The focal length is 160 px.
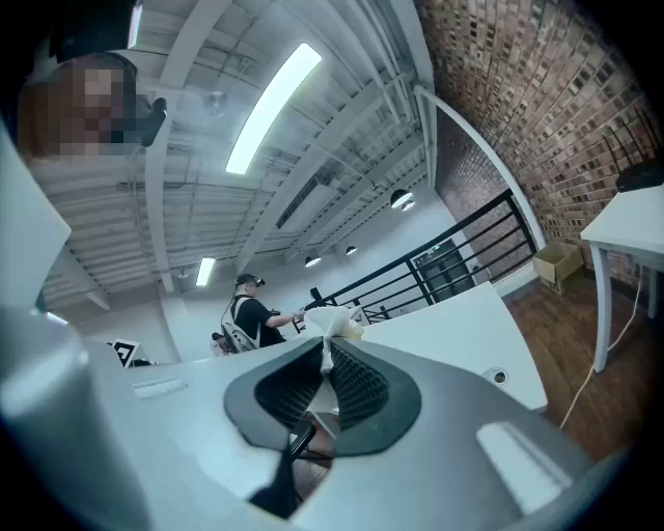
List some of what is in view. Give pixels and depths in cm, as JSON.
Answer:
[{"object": "table", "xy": [457, 322], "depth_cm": 45.6}, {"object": "tissue", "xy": [335, 322], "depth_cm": 10.3}]

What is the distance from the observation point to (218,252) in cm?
298.7

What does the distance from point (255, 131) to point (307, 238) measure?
3575 mm

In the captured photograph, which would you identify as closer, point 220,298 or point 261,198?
point 261,198

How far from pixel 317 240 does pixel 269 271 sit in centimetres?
190.7

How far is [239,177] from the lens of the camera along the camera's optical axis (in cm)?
176.1

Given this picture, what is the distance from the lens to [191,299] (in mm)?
2919

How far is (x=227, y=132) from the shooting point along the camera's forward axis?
1.138 metres

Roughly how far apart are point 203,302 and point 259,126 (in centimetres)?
396.6

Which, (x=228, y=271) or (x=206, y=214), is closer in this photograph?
(x=206, y=214)

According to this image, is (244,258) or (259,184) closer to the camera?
(259,184)

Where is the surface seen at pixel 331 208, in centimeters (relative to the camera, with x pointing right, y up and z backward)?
(0.0, 130.7, -382.2)

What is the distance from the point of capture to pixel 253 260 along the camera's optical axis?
4.431m

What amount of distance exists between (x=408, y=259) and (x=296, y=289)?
3.869 metres

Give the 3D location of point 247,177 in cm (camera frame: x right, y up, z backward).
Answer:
(-114.9, 113.6, -184.4)

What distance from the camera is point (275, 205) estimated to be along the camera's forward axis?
244.9 cm

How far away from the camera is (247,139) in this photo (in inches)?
35.86

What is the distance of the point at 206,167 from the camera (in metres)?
1.340
